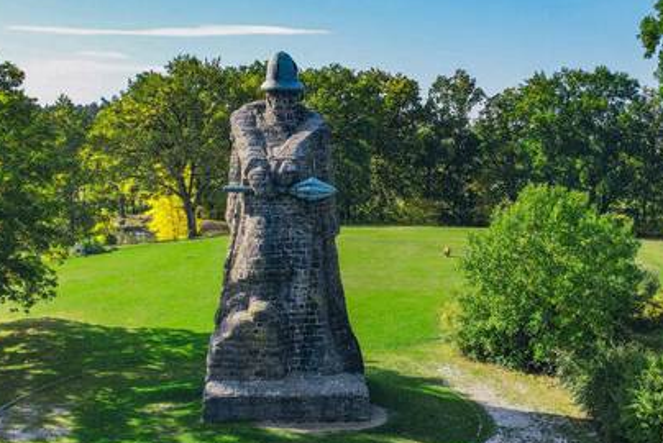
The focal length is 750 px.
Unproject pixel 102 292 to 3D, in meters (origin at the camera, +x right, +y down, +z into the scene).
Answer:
(-12.07, 3.73, 40.73)

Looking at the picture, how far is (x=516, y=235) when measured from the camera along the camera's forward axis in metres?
28.6

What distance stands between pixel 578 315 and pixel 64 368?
18.7 m

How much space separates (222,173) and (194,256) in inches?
776

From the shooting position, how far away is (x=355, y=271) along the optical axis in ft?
140

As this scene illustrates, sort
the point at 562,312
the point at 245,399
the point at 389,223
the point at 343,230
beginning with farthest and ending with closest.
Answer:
the point at 389,223 > the point at 343,230 > the point at 562,312 > the point at 245,399

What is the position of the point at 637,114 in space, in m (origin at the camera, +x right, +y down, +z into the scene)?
(27.37, -9.60, 64.87)

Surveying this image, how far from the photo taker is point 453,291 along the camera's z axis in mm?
33832

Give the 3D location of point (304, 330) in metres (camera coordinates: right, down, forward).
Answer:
(-0.76, 3.22, 22.49)

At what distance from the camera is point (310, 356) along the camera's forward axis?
2270 cm

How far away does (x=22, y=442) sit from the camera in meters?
21.2

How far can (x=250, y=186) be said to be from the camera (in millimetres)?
22260

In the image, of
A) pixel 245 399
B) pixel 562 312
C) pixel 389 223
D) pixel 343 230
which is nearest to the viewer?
pixel 245 399

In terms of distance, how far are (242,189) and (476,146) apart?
55453 millimetres

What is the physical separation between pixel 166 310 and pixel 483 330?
15602mm

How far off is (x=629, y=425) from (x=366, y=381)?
27.8ft

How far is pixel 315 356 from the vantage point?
22727 mm

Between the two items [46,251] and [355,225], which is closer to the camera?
[46,251]

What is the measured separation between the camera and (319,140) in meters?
22.6

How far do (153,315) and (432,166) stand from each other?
146 feet

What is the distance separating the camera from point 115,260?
49097 mm

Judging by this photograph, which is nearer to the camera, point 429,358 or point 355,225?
point 429,358

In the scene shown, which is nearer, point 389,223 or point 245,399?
point 245,399
